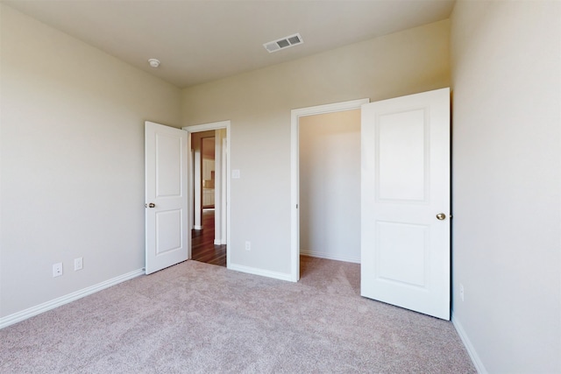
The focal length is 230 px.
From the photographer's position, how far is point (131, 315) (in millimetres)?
2020

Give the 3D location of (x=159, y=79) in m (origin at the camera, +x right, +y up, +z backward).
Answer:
(-1.72, 1.54, -3.23)

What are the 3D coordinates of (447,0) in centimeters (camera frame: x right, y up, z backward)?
(136, 153, -185)

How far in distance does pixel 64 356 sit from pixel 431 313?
281 cm

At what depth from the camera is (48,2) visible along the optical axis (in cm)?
186

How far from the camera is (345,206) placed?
11.5 ft

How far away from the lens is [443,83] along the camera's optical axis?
2115 millimetres

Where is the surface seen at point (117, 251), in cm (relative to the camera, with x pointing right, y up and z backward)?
(-197, -78, -273)

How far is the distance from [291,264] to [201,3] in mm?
2745

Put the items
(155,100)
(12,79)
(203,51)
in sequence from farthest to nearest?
1. (155,100)
2. (203,51)
3. (12,79)

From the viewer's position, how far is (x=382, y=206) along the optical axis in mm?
2180

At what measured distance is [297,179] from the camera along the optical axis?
9.09 feet

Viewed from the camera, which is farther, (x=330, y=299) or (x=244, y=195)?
(x=244, y=195)

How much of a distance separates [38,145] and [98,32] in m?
1.24

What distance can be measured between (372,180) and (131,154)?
9.47ft

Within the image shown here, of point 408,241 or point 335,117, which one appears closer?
point 408,241

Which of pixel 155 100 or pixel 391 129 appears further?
pixel 155 100

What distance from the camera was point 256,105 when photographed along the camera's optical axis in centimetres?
298

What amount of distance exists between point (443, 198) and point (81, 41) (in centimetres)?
386

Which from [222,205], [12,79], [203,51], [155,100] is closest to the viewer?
[12,79]

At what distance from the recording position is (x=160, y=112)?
3254mm

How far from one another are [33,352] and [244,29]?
10.1 ft

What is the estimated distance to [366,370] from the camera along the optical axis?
4.67ft
